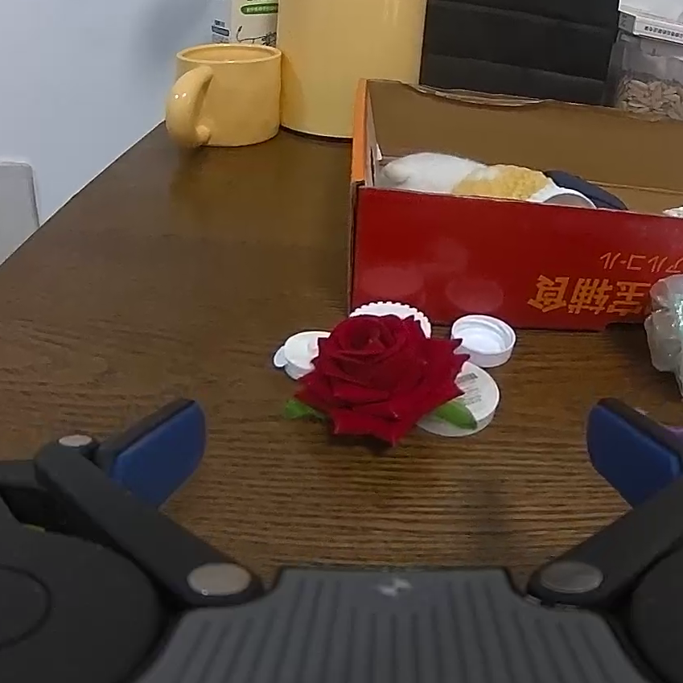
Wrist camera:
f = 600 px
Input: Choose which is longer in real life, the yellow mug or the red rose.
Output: yellow mug
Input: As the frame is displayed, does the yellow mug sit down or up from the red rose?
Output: up
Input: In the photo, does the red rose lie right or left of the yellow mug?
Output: right
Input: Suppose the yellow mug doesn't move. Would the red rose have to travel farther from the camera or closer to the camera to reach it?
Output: farther
